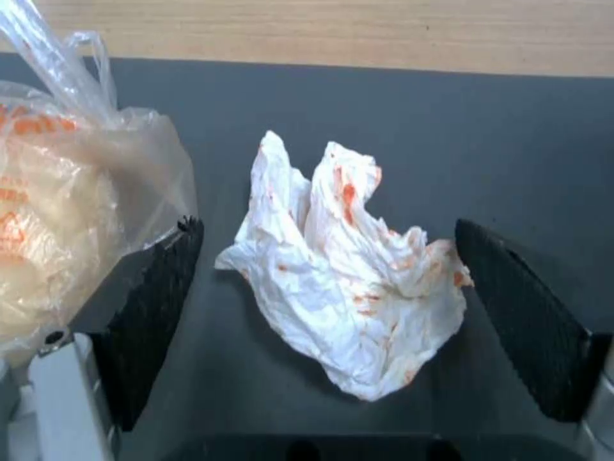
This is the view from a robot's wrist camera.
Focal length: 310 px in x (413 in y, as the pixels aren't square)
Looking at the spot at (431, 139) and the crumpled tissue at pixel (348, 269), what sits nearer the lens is the crumpled tissue at pixel (348, 269).
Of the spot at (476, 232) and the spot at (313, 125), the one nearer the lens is the spot at (476, 232).
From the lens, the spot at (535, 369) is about 8.3cm away.
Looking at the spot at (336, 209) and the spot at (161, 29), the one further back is the spot at (161, 29).
